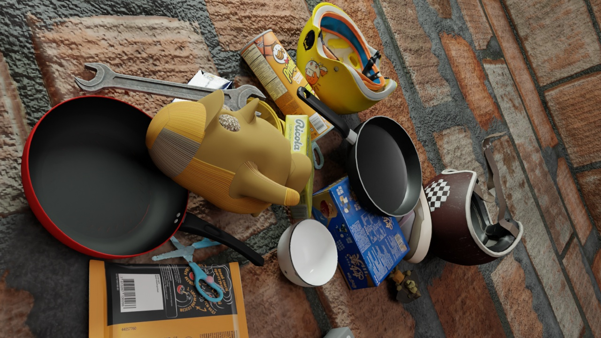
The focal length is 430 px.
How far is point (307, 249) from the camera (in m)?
0.708
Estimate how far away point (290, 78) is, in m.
0.784
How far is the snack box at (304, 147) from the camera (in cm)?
74.0
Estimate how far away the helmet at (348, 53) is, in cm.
91.0
